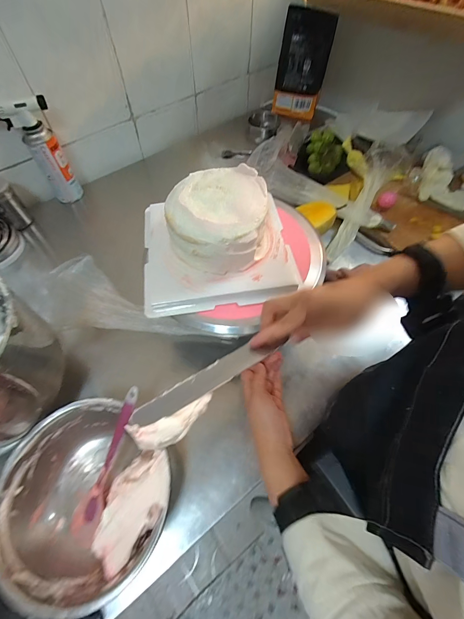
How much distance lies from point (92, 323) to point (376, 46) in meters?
1.017

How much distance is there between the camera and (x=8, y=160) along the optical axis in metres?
0.599

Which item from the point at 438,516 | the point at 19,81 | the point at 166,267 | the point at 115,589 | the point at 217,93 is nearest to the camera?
the point at 438,516

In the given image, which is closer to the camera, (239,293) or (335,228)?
(239,293)

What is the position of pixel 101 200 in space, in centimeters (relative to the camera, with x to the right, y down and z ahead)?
(-37.6, -31.6, 80.2)

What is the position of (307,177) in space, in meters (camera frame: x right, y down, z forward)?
(0.174, -0.308, 0.670)

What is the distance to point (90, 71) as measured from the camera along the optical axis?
2.000 ft

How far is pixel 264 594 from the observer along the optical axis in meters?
0.979

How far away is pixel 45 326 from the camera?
0.424 meters

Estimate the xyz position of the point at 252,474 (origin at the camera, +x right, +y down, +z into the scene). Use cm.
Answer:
(2.9, 23.7, 44.8)

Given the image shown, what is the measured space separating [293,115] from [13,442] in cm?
105.8

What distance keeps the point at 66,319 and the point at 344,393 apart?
0.477 metres

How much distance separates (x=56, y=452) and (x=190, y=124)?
82.4cm

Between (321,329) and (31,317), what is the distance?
389 mm

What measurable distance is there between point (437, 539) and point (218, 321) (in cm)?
29.3

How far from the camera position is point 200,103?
807 millimetres

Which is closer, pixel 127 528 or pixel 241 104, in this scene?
pixel 127 528

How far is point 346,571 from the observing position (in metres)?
0.283

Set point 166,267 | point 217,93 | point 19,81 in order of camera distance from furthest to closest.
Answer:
point 217,93 > point 19,81 > point 166,267

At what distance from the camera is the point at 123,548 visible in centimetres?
34.8

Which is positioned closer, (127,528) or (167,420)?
(167,420)

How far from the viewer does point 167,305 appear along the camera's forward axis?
1.366 feet

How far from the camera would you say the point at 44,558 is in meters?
0.359
